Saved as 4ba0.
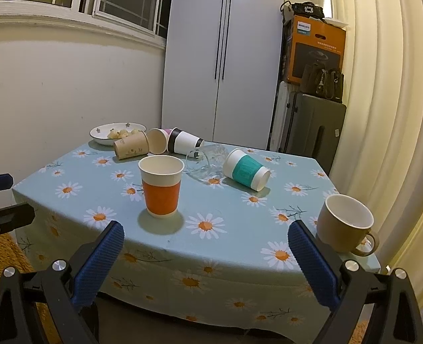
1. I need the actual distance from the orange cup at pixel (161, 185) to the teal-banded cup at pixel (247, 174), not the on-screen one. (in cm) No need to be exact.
Around 20 centimetres.
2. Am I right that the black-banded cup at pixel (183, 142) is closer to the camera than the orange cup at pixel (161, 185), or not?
No.
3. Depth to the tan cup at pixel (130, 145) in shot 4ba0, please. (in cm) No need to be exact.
Around 51 centimetres.
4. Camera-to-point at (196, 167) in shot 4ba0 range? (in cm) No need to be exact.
Around 53 centimetres.
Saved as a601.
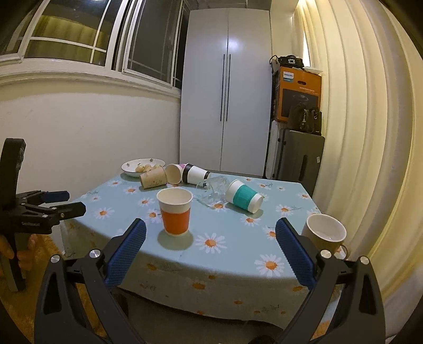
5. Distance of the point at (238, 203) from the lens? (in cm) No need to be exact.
Around 44 centimetres.
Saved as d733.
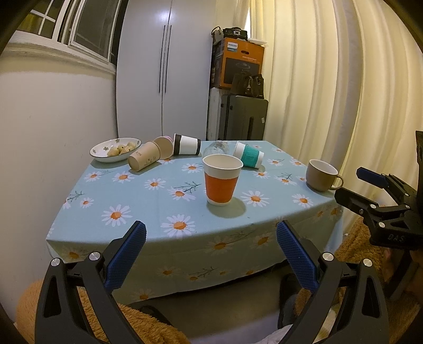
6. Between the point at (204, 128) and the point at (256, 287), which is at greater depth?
The point at (204, 128).
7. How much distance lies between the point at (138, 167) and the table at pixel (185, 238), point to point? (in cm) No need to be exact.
Around 26 centimetres.
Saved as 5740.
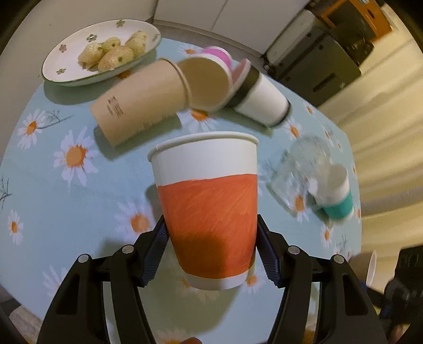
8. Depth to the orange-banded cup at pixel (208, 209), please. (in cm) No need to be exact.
Around 8 centimetres.
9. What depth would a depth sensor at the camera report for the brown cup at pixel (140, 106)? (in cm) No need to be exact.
Around 12 centimetres.
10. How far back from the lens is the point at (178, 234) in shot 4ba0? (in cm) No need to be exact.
Around 31 centimetres.
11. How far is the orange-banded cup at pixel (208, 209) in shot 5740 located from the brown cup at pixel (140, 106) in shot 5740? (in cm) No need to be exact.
Around 11 centimetres.
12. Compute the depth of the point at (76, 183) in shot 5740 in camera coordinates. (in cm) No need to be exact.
Around 12 centimetres.
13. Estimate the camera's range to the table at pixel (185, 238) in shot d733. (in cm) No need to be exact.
Around 26 centimetres.
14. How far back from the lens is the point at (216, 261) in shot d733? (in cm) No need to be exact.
Around 32 centimetres.
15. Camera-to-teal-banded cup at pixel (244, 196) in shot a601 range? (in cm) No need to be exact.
Around 42 centimetres.
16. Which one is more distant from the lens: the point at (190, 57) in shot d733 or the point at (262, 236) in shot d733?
The point at (190, 57) in shot d733.
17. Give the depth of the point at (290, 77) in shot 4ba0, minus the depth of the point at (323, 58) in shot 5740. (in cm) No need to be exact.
69 centimetres.
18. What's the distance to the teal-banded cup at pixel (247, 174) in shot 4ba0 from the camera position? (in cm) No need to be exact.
Around 43 centimetres.
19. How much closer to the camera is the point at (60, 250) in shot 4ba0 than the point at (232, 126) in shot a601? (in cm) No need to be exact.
136 centimetres.
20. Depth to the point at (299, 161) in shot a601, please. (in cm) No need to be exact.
Around 118 centimetres.
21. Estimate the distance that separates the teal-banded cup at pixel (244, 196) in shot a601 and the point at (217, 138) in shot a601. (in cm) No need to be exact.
Around 143 centimetres.
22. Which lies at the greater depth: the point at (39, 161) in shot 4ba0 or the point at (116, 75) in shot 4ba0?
The point at (116, 75) in shot 4ba0.
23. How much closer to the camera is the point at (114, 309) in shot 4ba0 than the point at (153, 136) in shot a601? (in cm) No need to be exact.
86 centimetres.
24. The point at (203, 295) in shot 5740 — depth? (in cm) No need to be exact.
Around 14 centimetres.
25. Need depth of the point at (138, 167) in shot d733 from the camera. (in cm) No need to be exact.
Around 42 centimetres.
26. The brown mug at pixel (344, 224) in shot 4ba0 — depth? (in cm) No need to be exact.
Around 25 centimetres.
